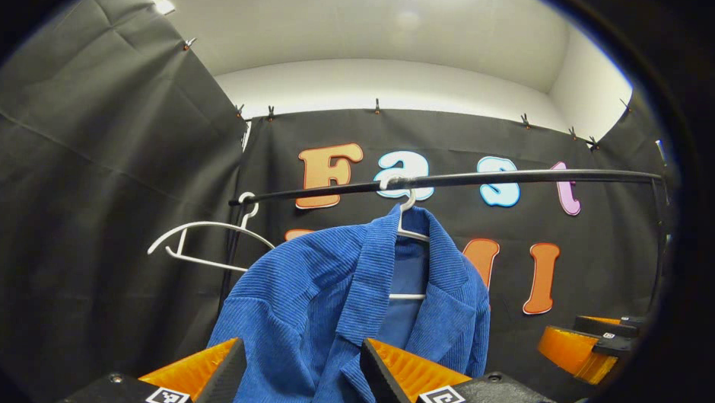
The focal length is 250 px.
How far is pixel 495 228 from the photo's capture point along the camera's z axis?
0.803 meters

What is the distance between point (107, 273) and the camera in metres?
0.328

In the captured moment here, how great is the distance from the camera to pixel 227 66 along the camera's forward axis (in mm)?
1884

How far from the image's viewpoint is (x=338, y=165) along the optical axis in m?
0.967

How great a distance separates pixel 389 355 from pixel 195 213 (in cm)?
84.8

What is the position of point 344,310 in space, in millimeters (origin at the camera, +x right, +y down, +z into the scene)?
(-9, 133, 240)

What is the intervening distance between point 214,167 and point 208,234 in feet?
1.018

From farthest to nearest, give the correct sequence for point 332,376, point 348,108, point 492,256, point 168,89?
point 348,108, point 492,256, point 168,89, point 332,376

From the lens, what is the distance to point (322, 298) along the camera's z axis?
0.879ft

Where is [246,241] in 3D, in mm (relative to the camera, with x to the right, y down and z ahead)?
(-450, 185, 908)

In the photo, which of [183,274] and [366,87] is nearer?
[183,274]

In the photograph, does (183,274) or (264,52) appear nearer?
(183,274)

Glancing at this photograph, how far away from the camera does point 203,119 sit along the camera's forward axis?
0.770 meters

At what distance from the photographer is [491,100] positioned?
1.701m

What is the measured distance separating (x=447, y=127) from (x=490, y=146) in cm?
21.6

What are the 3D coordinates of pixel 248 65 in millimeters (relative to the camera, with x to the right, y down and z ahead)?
(-1006, -1629, 1961)

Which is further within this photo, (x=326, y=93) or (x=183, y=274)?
(x=326, y=93)

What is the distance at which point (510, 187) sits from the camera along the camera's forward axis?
0.863m

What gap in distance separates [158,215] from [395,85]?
1.993 meters

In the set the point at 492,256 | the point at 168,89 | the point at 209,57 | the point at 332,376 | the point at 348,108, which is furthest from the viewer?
the point at 209,57

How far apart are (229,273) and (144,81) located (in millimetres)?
706

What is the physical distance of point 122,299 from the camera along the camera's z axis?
13.95 inches

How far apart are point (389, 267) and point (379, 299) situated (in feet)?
0.139
